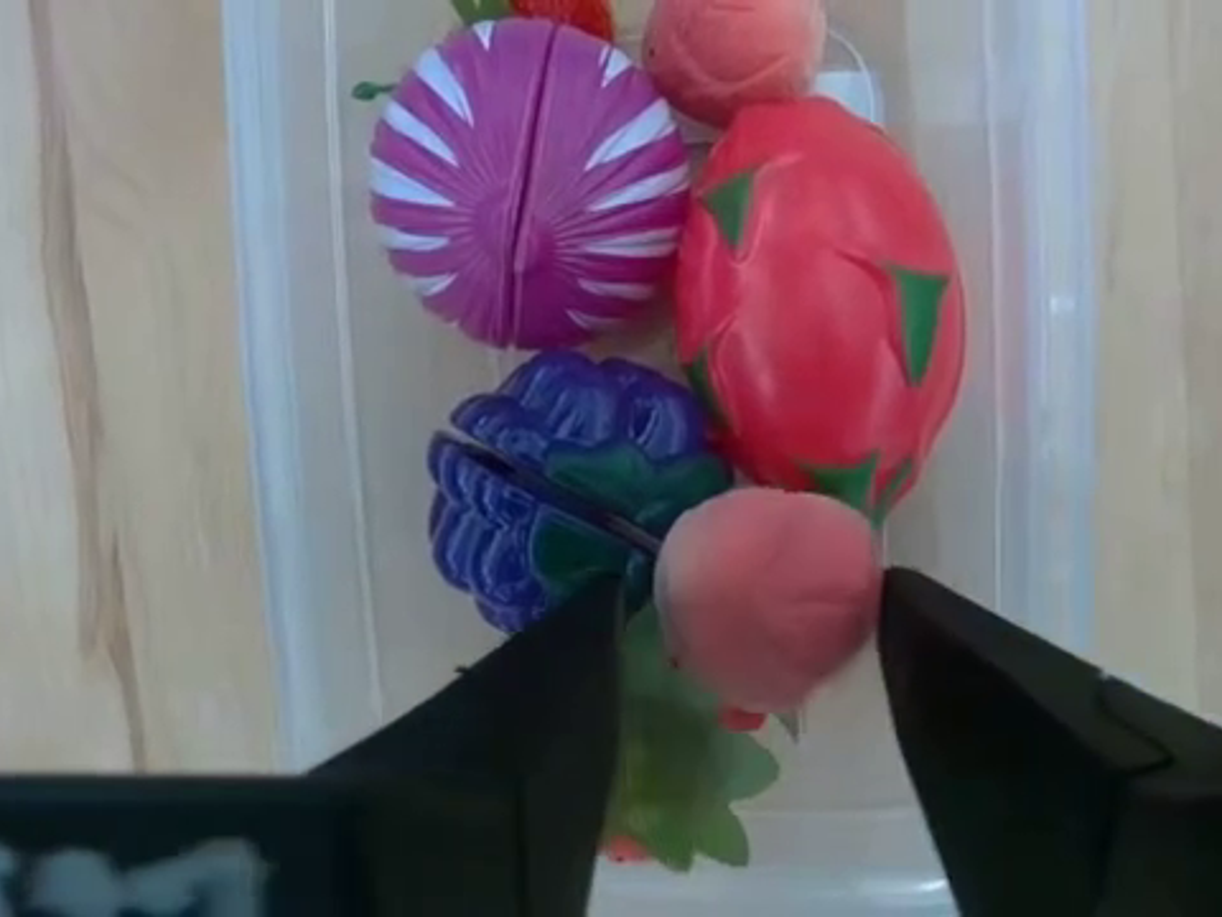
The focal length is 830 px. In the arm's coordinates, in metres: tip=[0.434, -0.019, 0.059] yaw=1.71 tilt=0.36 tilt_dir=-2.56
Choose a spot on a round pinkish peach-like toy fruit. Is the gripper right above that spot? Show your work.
Round pinkish peach-like toy fruit: pixel (765, 592)
Going straight down, the gripper lands at: (750, 602)
Offset right in the picture ≈ 0.003 m
Offset up in the picture ≈ 0.004 m
Picture right, in the arm's axes = (cos(yaw), sin(yaw)) = (cos(1.71), sin(1.71)) = (-0.139, 0.990)
Picture up, in the arm's axes = (-sin(yaw), cos(yaw)) = (-0.990, -0.139)
Move = offset right · picture right + offset up · picture up = 0.003 · (-0.139, 0.990) + 0.004 · (-0.990, -0.139) = (-0.004, 0.002) m
New position = tip + move = (0.434, -0.019) + (-0.004, 0.002) = (0.430, -0.017) m
Distance to move = √((-0.004)² + 0.002²) = 0.004 m
Lined up (within 0.02 m)? 0.004 < 0.02, so yes
